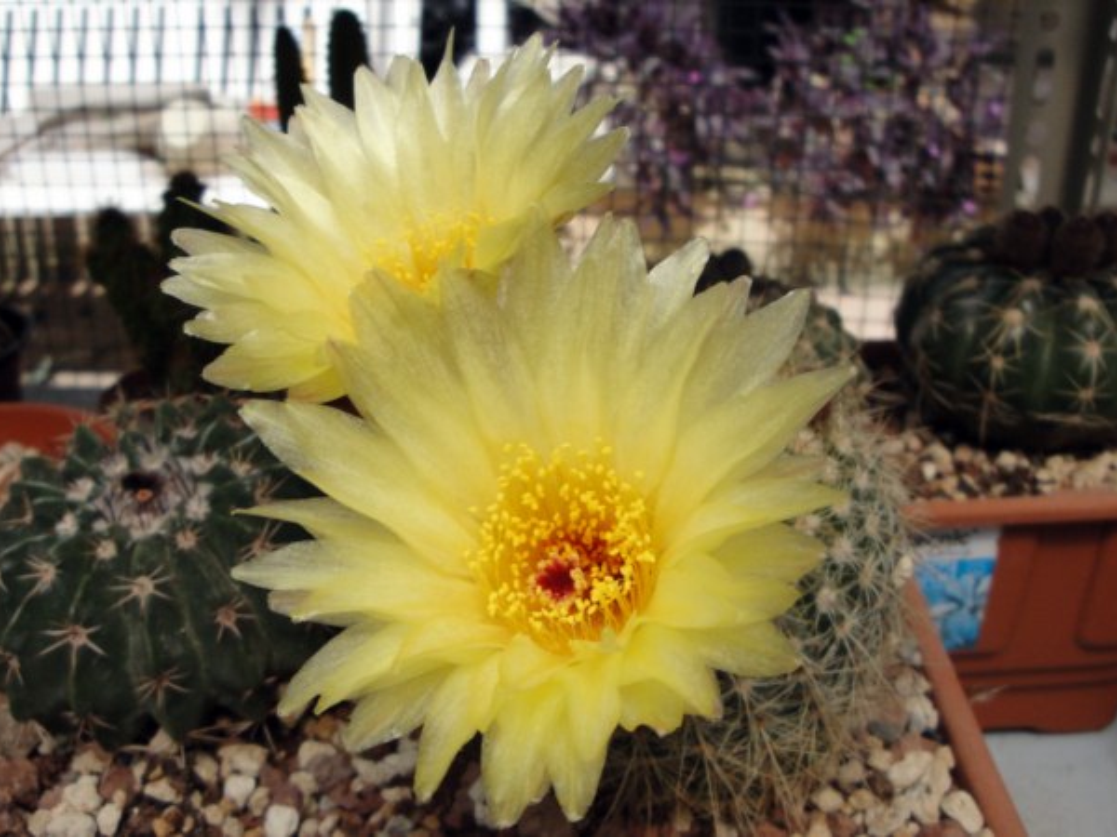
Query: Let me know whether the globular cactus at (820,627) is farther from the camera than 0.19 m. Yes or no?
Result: Yes
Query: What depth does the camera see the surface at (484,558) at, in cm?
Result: 31.0 cm
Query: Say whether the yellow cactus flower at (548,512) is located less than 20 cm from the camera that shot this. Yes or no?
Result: No
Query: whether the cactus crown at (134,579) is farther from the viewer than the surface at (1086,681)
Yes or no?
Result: No
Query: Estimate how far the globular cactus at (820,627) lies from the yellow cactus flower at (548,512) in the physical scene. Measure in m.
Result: 0.055 m
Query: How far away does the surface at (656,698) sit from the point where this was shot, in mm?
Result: 282 mm
